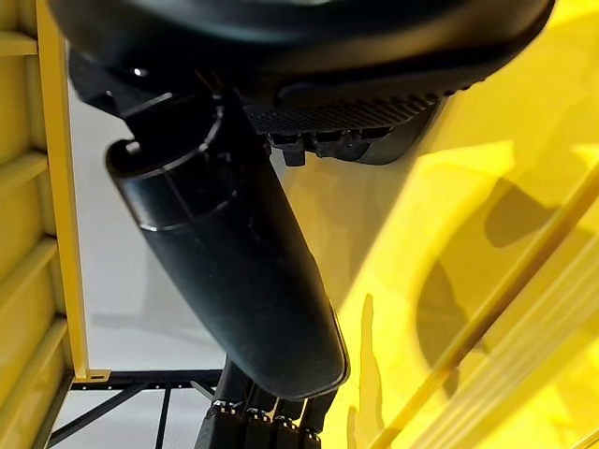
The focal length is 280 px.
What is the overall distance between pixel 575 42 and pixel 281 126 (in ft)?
0.610

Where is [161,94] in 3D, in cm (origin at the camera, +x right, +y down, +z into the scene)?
(-2.5, -2.5, 5.2)

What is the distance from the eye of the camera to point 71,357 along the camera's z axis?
2.247 ft

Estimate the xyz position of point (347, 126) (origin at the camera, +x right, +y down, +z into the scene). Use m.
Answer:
(0.012, -0.026, 0.069)

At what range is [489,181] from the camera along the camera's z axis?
0.181m

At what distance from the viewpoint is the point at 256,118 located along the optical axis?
0.065 m

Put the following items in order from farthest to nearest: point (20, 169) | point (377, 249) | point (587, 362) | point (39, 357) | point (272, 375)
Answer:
point (39, 357) > point (20, 169) > point (377, 249) > point (587, 362) > point (272, 375)

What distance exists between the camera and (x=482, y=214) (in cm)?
18.1

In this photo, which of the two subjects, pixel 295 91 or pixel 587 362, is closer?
pixel 295 91

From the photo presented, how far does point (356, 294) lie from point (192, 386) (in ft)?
2.518

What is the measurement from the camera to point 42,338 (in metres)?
0.579

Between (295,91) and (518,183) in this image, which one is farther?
(518,183)

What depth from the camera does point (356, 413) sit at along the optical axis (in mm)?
256

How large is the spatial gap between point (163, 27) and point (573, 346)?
19.4 cm

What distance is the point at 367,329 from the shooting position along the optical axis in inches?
10.33

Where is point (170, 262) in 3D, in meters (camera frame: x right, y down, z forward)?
(-0.030, 0.007, 0.065)

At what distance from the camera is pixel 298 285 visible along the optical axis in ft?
0.246

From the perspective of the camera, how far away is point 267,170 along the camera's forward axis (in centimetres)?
6.6

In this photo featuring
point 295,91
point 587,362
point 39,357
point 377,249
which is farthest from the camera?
point 39,357

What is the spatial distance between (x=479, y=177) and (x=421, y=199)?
0.047 m

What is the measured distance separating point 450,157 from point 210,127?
20.6 centimetres
